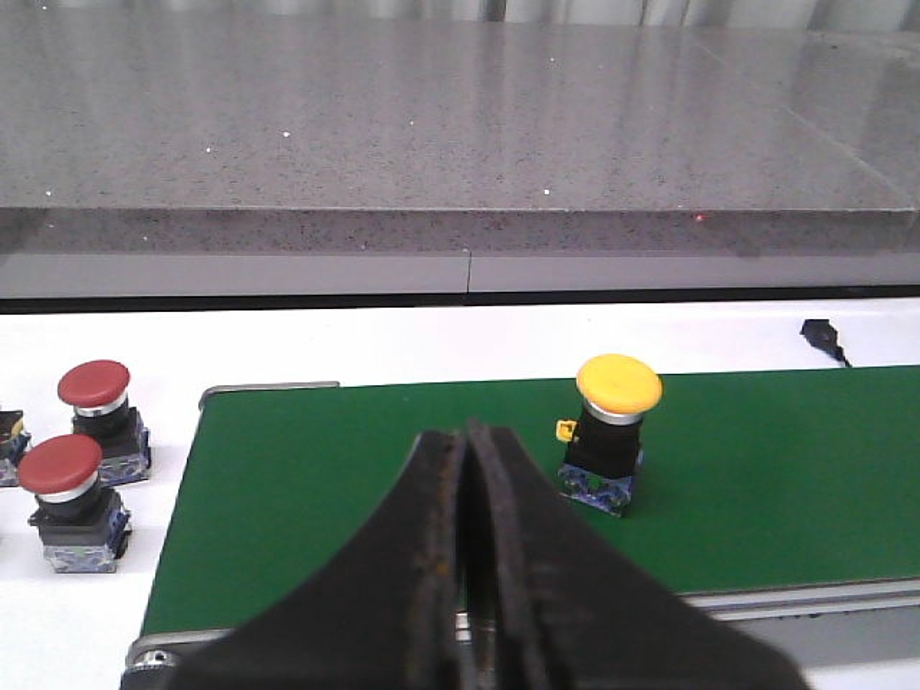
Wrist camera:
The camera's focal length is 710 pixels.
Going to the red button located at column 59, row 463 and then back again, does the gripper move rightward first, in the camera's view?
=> no
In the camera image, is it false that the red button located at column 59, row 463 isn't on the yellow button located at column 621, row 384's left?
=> yes
